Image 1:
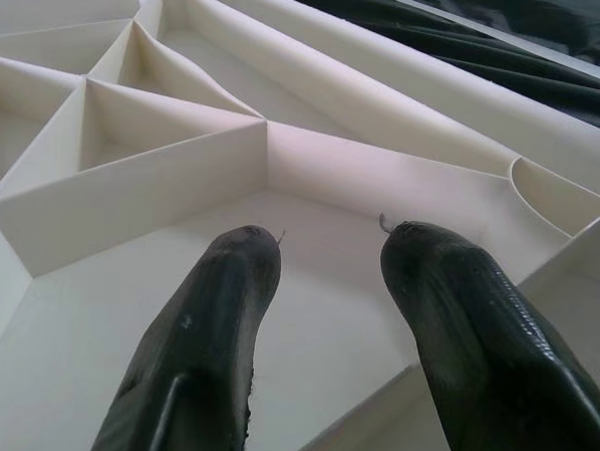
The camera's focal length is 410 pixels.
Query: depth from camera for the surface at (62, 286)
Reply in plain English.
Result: 0.160 m or so.
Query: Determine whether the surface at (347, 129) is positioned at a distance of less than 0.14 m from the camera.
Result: no
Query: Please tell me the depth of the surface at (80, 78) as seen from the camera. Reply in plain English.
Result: It's roughly 0.214 m from the lens.
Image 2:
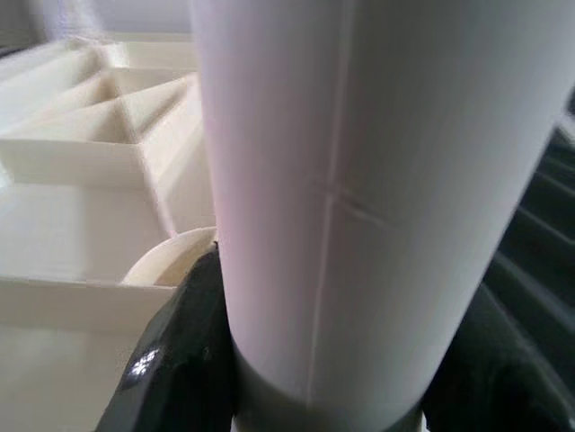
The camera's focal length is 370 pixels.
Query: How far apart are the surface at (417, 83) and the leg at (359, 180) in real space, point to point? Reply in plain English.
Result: approx 0.014 m
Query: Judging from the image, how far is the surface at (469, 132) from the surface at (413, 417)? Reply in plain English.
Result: Estimated: 0.048 m.
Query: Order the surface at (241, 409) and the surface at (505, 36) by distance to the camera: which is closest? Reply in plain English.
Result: The surface at (505, 36) is nearer the lens.
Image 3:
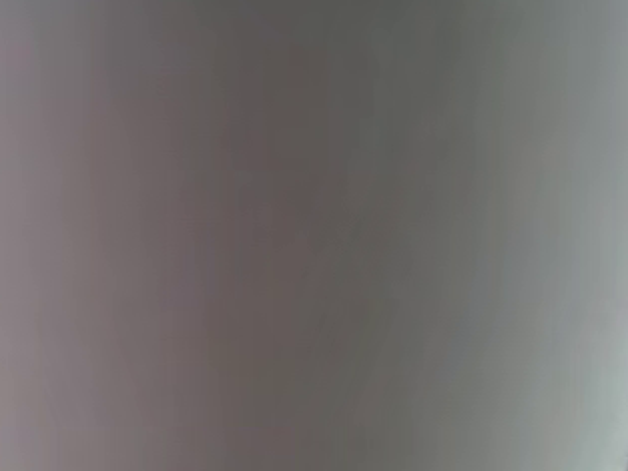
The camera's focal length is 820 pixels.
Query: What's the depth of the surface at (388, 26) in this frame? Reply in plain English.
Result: Approximately 0.046 m.
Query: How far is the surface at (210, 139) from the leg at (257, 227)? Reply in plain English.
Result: I get 0.006 m.
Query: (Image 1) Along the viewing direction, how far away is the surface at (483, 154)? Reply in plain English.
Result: Close to 0.185 m.
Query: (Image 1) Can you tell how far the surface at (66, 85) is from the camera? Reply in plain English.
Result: About 0.216 m from the camera.
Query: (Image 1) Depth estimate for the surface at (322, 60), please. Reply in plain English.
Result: I'd say 0.250 m.
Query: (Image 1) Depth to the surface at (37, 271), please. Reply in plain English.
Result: The surface at (37, 271) sits about 0.162 m away.
